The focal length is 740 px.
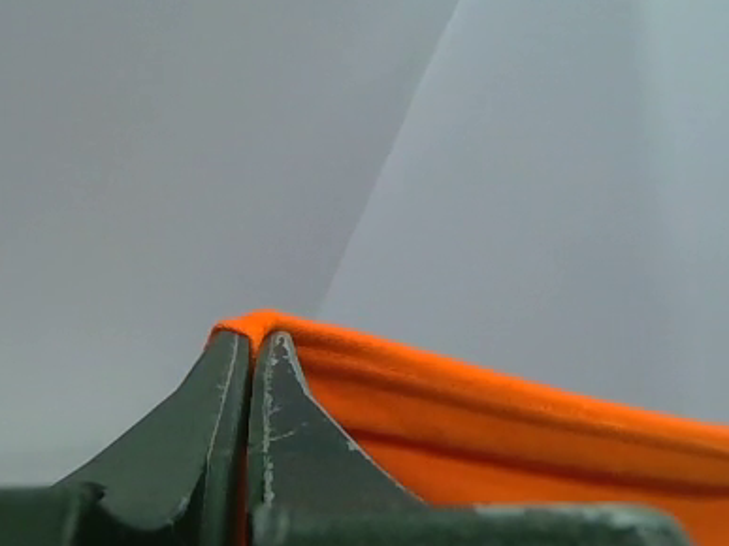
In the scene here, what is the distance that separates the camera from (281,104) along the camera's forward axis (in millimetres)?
891

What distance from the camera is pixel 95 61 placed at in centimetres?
69.3

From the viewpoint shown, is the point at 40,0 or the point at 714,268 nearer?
the point at 40,0

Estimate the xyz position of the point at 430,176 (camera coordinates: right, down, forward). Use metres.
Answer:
(0.091, -0.138, 1.046)

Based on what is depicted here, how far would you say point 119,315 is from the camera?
2.966 ft

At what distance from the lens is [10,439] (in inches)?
35.11

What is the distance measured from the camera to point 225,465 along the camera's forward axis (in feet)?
0.274

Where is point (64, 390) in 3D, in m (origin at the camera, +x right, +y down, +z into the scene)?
(-0.380, 0.150, 0.910)

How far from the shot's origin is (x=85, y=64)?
2.256ft

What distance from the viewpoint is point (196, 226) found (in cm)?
90.8

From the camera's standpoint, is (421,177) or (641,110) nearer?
(641,110)

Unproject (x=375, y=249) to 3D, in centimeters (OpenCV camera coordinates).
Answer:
(1.5, -3.6, 111.6)

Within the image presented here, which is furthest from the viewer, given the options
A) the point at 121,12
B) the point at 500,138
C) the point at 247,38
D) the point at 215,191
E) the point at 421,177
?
the point at 421,177

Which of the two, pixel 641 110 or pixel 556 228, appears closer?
pixel 641 110

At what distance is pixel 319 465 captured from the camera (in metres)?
0.082

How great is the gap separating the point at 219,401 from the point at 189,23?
0.715m

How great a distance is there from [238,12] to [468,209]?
412 millimetres

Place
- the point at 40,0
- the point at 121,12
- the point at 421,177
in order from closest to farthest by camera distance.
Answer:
the point at 40,0 → the point at 121,12 → the point at 421,177

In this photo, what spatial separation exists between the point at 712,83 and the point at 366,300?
55.1 cm

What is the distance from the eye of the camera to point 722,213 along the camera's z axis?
0.799m

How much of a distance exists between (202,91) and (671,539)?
0.817m

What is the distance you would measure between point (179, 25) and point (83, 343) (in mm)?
409

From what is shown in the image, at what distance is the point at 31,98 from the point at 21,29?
0.227ft
